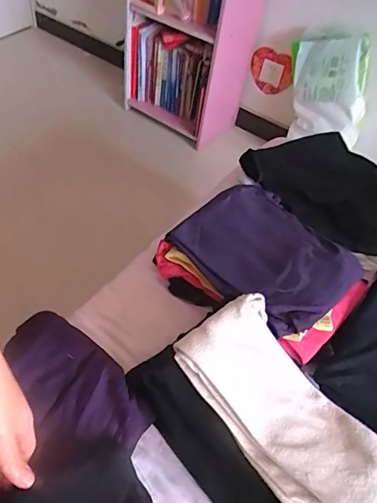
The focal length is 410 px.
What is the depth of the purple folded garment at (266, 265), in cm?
61.2
